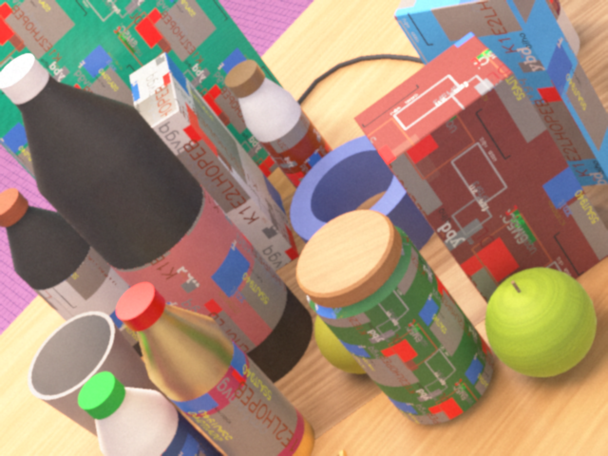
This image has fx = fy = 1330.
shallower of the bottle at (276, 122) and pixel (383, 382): Pixel (383, 382)
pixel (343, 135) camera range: 118 centimeters
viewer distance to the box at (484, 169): 85 centimeters
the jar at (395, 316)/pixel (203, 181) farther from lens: Pixel (203, 181)
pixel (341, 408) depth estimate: 96 centimeters
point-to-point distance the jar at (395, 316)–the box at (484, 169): 11 centimeters
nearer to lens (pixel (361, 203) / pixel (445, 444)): Pixel (445, 444)
